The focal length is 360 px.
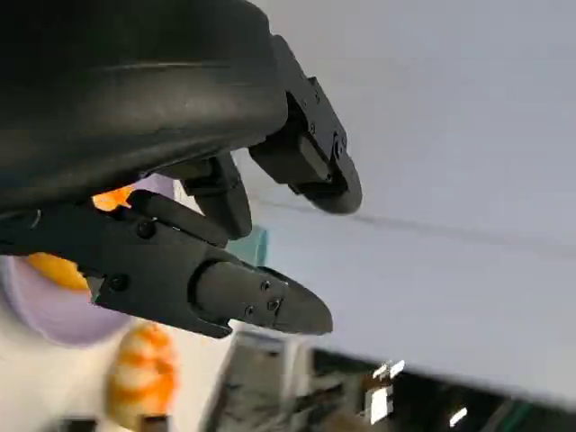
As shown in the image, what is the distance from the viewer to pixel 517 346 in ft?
2.205

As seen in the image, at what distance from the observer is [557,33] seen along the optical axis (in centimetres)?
39.9

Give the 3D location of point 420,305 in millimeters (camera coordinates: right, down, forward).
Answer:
(241, 167, 665)

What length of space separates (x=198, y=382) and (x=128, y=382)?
0.313 metres

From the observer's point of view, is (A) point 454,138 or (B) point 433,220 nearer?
(A) point 454,138

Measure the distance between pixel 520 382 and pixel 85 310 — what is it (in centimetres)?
81.8

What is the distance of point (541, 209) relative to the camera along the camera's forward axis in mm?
517

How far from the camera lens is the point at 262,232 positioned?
1.711 feet

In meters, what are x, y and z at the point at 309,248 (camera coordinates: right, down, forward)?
(0.030, 0.058, 0.653)

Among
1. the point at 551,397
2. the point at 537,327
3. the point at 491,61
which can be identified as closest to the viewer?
the point at 491,61

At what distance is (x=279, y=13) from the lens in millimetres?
451

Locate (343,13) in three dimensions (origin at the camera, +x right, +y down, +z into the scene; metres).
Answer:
(0.062, -0.252, 0.434)

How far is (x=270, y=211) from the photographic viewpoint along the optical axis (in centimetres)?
62.8

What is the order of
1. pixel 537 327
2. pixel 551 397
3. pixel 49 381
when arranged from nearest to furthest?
pixel 49 381, pixel 537 327, pixel 551 397

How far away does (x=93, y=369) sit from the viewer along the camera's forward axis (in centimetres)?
33.3

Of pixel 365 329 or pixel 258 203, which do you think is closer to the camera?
pixel 258 203

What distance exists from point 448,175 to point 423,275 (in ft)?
0.650

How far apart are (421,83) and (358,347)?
0.561 meters

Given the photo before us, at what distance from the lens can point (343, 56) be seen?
461mm

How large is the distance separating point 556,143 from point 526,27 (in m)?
0.158

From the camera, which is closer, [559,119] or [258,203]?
[559,119]

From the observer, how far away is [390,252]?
0.615 meters

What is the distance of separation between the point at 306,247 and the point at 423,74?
1.133ft
